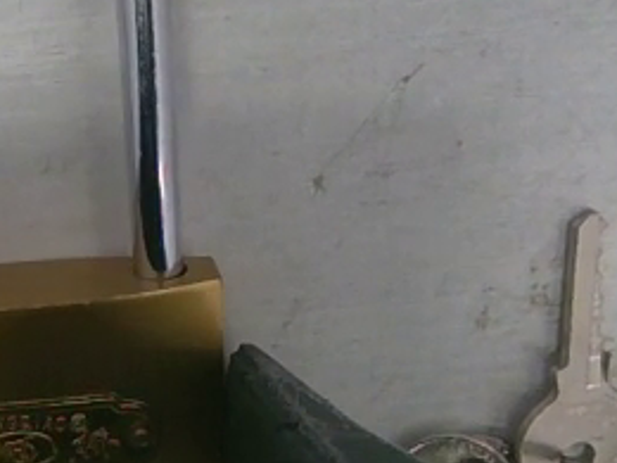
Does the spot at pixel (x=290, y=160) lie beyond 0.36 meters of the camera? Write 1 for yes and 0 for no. 0
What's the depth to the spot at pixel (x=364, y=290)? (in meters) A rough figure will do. 0.15 meters
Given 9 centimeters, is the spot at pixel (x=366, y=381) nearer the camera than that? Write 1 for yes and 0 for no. 0
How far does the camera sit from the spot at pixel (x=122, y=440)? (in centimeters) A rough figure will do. 14 centimeters
